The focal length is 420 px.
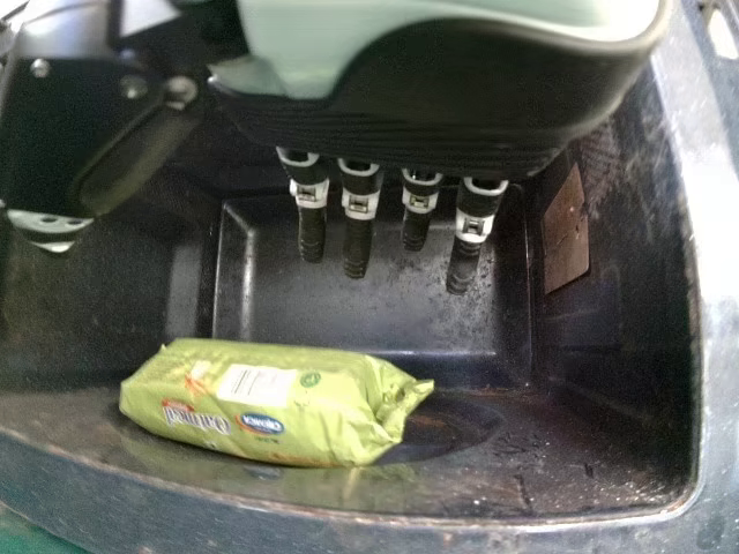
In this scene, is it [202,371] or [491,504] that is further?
[202,371]

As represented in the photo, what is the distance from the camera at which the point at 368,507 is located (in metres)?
0.096

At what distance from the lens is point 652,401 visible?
0.353 feet

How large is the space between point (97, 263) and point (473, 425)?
0.907 ft

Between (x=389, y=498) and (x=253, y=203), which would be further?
(x=253, y=203)

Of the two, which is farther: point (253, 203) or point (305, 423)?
point (253, 203)

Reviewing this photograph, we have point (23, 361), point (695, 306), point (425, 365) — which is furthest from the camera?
point (425, 365)

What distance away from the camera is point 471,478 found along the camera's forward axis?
11.8 centimetres

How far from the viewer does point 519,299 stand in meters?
0.361

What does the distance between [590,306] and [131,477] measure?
0.636 ft

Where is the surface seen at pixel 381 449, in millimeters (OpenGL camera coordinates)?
(-2, -76, -149)

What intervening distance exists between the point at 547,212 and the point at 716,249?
19.3 centimetres

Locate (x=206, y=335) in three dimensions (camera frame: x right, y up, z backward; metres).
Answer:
(-0.174, -0.084, -0.383)

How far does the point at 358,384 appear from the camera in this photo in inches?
6.29

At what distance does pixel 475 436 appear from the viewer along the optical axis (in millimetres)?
179

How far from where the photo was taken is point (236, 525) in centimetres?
9.1

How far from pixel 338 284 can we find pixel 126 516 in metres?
0.318

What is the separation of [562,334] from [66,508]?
25.5cm

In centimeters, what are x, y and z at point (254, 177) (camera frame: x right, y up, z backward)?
(-12.3, 6.8, -38.3)

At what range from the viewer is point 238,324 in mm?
409

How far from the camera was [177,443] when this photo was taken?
169 millimetres

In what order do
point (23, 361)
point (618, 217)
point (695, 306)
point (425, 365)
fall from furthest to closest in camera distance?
point (425, 365) > point (23, 361) > point (618, 217) > point (695, 306)
